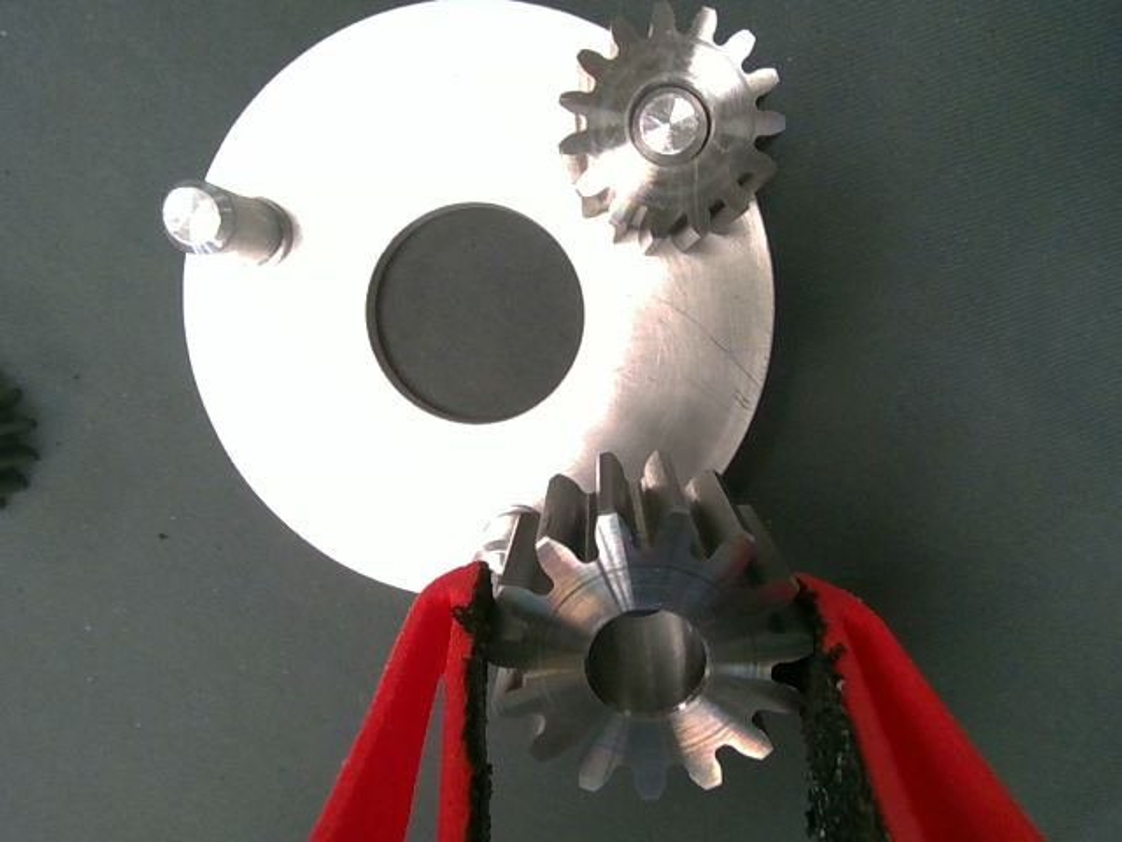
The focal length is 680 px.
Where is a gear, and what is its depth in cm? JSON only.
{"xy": [649, 618], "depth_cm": 9.0}
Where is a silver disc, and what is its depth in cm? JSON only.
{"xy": [423, 109], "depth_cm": 14.7}
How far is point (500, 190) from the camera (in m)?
0.150
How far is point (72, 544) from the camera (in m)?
0.171
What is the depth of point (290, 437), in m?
0.159
